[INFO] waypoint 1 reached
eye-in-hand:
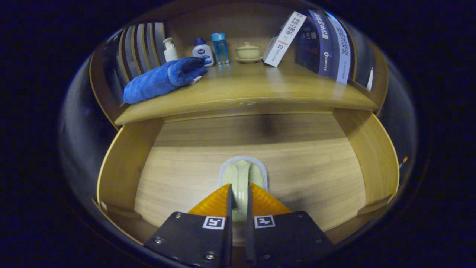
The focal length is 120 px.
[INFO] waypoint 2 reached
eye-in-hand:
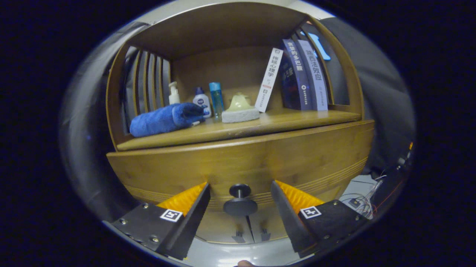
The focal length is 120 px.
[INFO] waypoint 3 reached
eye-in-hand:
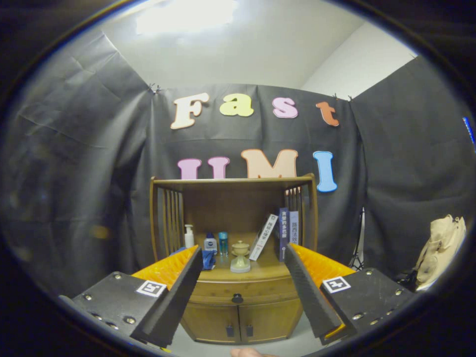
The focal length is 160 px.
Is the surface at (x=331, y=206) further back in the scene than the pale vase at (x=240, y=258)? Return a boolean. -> True
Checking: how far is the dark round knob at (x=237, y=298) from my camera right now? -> 39.7 cm
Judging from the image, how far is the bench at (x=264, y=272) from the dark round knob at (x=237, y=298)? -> 15.6 cm
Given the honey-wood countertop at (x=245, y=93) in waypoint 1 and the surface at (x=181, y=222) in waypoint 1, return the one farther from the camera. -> The honey-wood countertop at (x=245, y=93) in waypoint 1
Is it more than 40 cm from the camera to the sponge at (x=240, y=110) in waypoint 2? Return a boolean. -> False
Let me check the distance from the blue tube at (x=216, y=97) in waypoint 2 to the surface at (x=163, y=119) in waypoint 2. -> 23.9 cm
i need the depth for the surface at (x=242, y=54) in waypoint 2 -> 41.3 cm
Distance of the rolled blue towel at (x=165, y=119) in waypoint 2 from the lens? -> 20.0 cm
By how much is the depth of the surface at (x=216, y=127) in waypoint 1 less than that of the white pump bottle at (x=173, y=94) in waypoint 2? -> 10.2 cm
